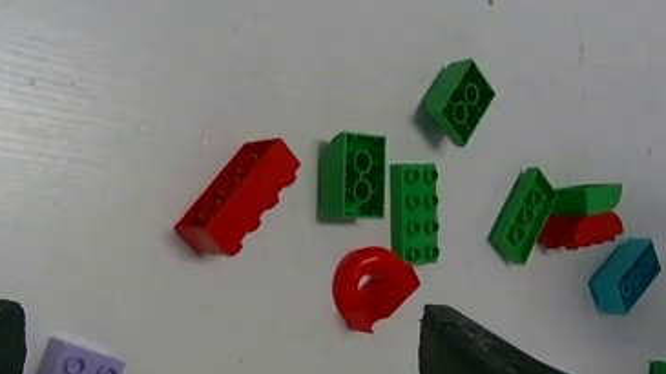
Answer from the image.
Okay, the small green brick at x=413, y=181 versus the red lego at x=247, y=187: which one's closer to the camera? Reply in plain English.

The closer one is the red lego.

Guess the length of the red lego at x=247, y=187. No need to be exact. Reply in plain English.

About 69mm.

Straight-line distance, the red lego at x=247, y=187 to the small green brick at x=413, y=181? No need to be exact. Reply in plain English.

Around 134mm, point to point.

